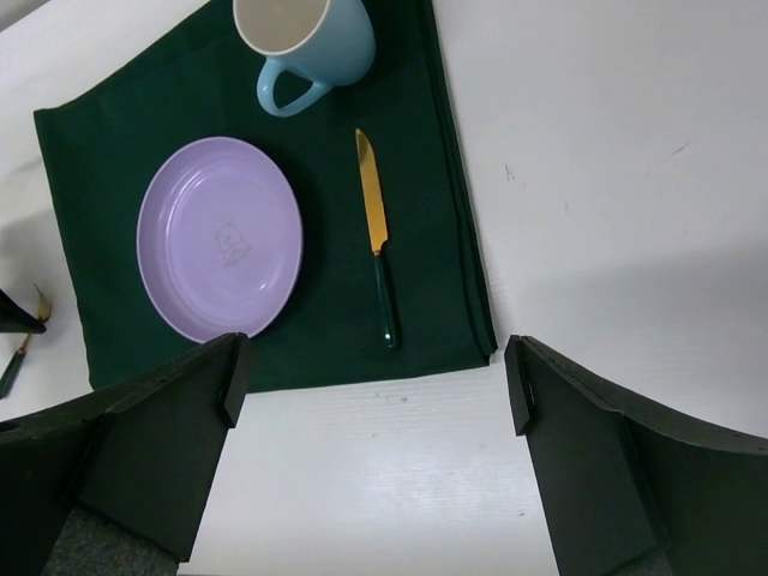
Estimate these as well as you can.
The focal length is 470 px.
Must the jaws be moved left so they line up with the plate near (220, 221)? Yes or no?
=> yes
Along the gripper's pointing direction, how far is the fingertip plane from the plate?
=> 270 millimetres
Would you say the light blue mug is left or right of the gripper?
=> left
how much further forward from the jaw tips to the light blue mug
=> 262 millimetres
